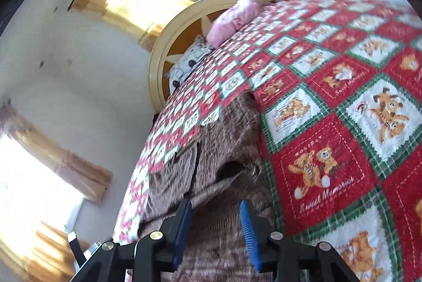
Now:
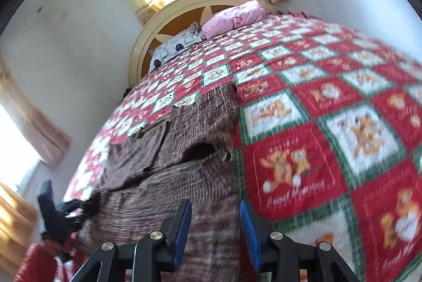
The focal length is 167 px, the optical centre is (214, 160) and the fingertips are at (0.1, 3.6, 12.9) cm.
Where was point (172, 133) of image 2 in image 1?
[204, 154]
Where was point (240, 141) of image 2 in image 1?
[266, 150]
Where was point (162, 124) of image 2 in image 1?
[194, 145]
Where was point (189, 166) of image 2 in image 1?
[224, 184]
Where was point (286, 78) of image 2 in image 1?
[298, 70]
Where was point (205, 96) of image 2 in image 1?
[226, 110]
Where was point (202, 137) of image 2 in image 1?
[229, 155]
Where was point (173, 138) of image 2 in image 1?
[206, 159]
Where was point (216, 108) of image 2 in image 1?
[239, 120]
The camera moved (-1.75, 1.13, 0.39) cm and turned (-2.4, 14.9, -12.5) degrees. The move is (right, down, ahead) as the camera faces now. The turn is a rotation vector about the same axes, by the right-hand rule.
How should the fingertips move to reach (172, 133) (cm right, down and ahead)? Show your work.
Match in image 1: (204, 154)
Lens distortion: too large to triangulate
Depth ≈ 29.1 cm
Right of the camera ≈ -7.6 cm
Down from the camera ≈ -4.8 cm
From the fingertips = (right, down, depth) - fingertips = (-7.6, -4.8, 29.1) - (0.1, 3.6, 12.9) = (-7.7, -8.4, 16.2) cm
Would closing now pinch that exact spot? no
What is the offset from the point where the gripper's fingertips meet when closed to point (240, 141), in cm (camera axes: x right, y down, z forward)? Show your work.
Match in image 1: (266, 150)
Lens distortion: too large to triangulate
Depth ≈ 20.3 cm
Right of the camera = (x - centre x) · depth / focal length = (240 - 214) · 20.3 / 167 = 3.2 cm
Down from the camera = (y - centre y) · depth / focal length = (141 - 160) · 20.3 / 167 = -2.3 cm
From the fingertips = (right, down, depth) - fingertips = (3.2, -2.3, 20.3) - (0.1, 3.6, 12.9) = (3.1, -5.9, 7.4) cm
Would closing now pinch that exact spot? no
